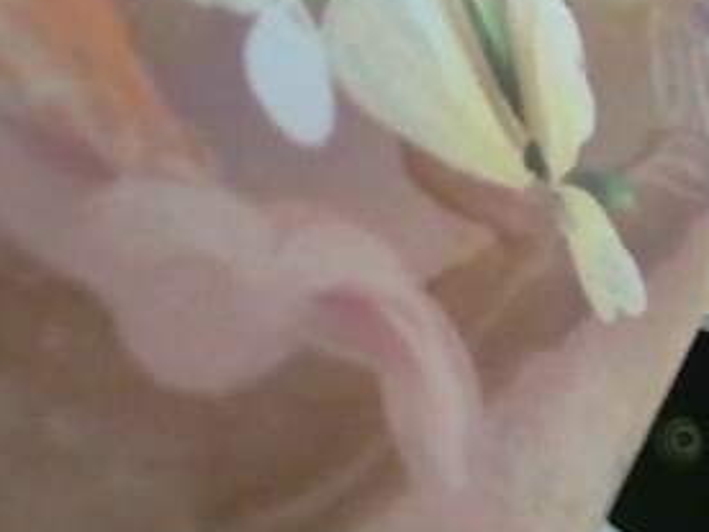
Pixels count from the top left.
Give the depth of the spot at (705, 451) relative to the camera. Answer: ~7.0 inches.
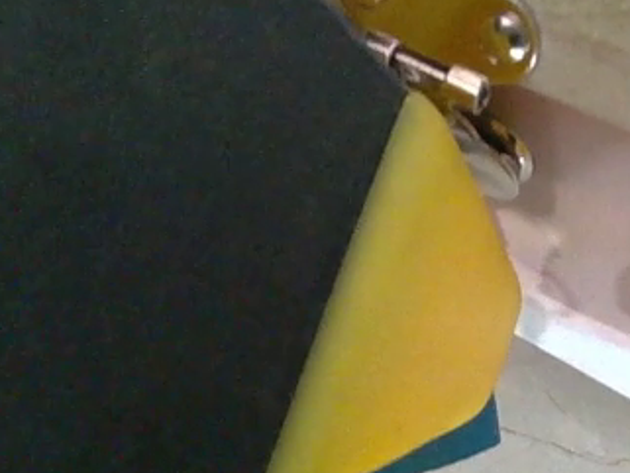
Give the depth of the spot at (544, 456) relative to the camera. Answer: ~6.6 inches.
